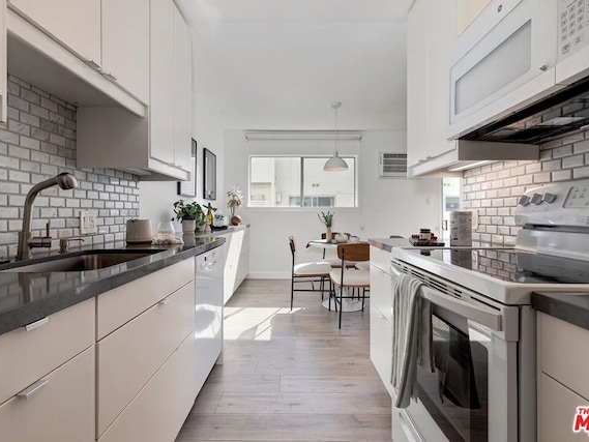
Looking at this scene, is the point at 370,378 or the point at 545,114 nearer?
the point at 545,114

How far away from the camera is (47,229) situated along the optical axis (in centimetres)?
143

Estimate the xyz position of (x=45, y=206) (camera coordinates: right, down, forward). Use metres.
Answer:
(-1.12, -0.06, 1.55)

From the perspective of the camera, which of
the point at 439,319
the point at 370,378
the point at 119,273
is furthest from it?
the point at 370,378

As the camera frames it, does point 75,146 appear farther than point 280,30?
No

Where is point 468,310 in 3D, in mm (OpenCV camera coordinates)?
(458, 235, 922)

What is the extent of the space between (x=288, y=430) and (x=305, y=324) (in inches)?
65.8

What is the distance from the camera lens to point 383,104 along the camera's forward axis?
15.1 ft

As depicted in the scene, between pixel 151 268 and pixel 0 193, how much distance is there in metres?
0.68

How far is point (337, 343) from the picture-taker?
2.91 meters

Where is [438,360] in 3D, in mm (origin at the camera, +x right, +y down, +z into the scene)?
(488, 474, 1185)

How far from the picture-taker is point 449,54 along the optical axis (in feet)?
5.58

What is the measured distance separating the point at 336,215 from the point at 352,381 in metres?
3.91

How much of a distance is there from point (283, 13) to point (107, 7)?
1.42m

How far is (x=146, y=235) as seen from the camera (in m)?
2.01

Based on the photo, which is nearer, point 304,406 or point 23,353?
point 23,353

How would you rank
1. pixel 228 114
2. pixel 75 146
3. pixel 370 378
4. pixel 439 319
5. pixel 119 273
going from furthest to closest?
pixel 228 114
pixel 370 378
pixel 75 146
pixel 439 319
pixel 119 273

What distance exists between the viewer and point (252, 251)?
19.6 ft

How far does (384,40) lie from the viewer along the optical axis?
9.72ft

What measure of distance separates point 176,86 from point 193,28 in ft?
2.45

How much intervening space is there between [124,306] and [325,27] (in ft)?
8.55

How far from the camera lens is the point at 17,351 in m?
0.61

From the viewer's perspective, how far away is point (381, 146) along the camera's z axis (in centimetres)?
597
